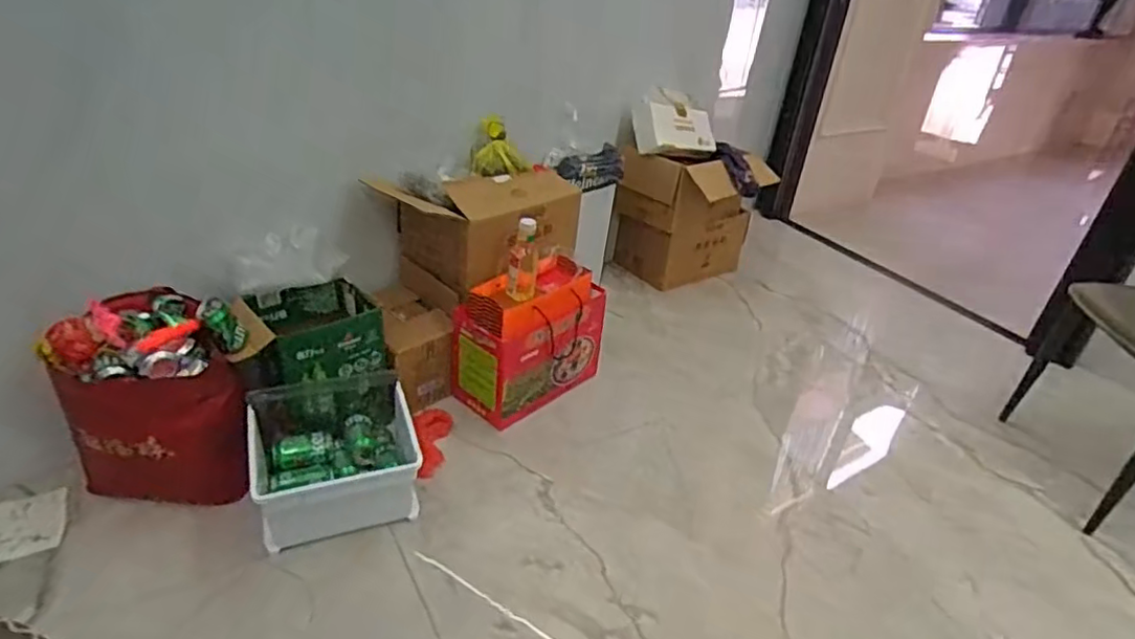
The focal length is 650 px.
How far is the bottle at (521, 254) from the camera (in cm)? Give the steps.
Edges: (528, 217), (519, 301)
Real size ~ 20.8 cm
Apparent size = sqrt((528 - 519)**2 + (301 - 217)**2) = 84 px
Depth = focal length * real size / apparent size = 650 * 20.8 / 84 = 161.0 cm
